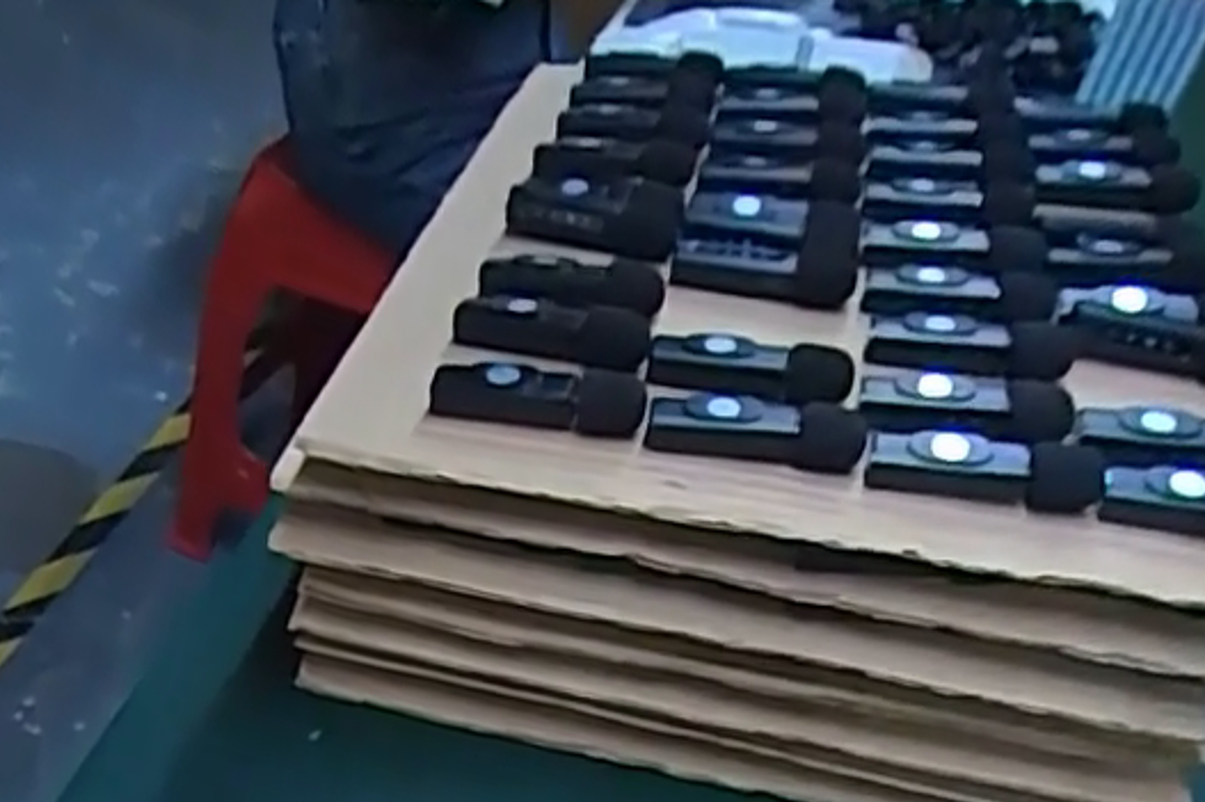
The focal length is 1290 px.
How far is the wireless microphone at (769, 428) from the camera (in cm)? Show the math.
Opposite edges: (647, 418), (865, 443)
True size parallel to the image plane: about 6.6 cm
Size in pixels = sqrt((865 - 647)^2 + (443 - 418)^2) = 219 px
Depth = focal length * true size / size in pixels = 1290 * 6.6 / 219 = 38.9 cm
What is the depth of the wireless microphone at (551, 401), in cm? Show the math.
Opposite edges: (430, 386), (645, 410)
True size parallel to the image plane: about 6.8 cm
Size in pixels = sqrt((645 - 430)^2 + (410 - 386)^2) = 216 px
Depth = focal length * true size / size in pixels = 1290 * 6.8 / 216 = 40.6 cm
